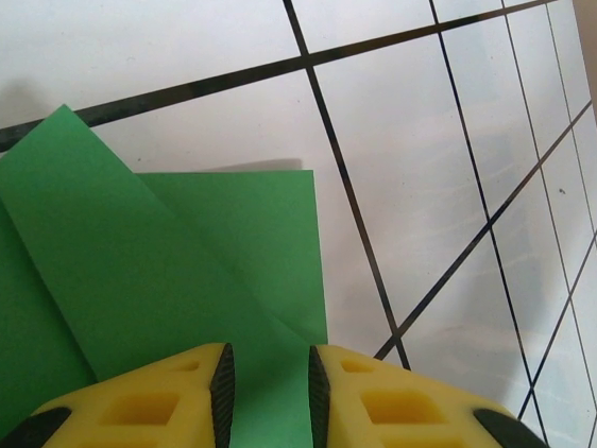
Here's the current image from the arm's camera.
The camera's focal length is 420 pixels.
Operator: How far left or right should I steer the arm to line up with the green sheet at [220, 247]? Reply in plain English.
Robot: With respect to the gripper tips, the lateral displacement of the green sheet at [220, 247] is 1.2 cm left.
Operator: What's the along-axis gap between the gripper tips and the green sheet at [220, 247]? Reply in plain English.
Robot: Counting only the direction the gripper points, the green sheet at [220, 247] is ahead of the jaw tips by 1.9 cm.
